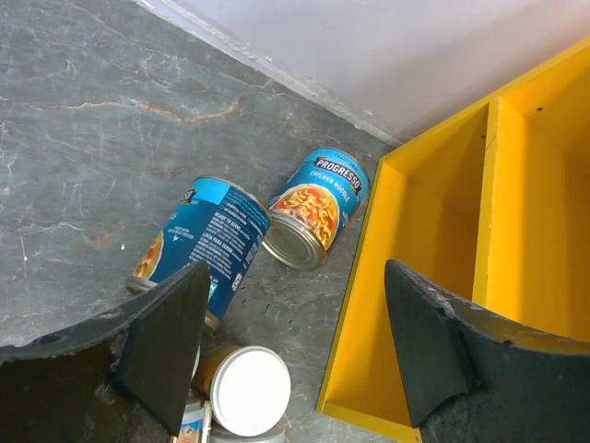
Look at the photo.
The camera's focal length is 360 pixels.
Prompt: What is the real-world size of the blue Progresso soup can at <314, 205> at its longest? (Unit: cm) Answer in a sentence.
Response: Tip to tip, the blue Progresso soup can at <314, 205> measures about 13.7 cm.

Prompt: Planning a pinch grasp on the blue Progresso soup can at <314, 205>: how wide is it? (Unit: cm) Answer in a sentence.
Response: The span of the blue Progresso soup can at <314, 205> from edge to edge is 7.5 cm.

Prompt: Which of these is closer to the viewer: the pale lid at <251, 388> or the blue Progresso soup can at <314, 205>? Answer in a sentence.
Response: The pale lid at <251, 388> and the blue Progresso soup can at <314, 205> differ in depth, and the closer of them is the pale lid.

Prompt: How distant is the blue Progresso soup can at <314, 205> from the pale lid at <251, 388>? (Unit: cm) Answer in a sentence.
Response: The pale lid at <251, 388> and the blue Progresso soup can at <314, 205> sit about 17.0 cm from each other.

